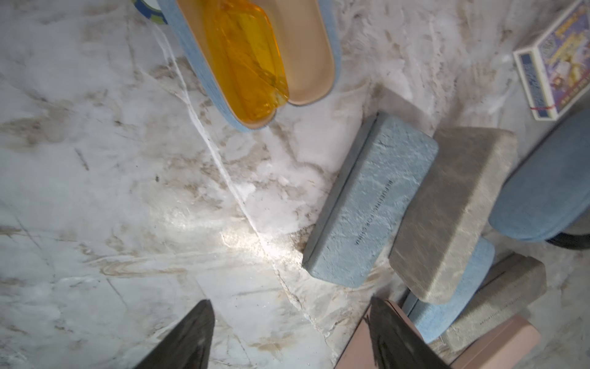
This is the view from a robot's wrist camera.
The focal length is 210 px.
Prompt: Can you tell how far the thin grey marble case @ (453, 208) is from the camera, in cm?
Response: 19.3 cm or so.

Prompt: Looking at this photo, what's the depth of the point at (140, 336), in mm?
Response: Its depth is about 229 mm.

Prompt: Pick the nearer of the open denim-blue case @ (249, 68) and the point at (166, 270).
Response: Pretty sure it's the open denim-blue case @ (249, 68).

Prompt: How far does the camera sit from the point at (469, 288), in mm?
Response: It's about 260 mm away.

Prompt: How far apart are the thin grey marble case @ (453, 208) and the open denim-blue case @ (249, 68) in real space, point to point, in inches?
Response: The distance is about 8.4 in.

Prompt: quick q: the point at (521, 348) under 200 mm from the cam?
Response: No

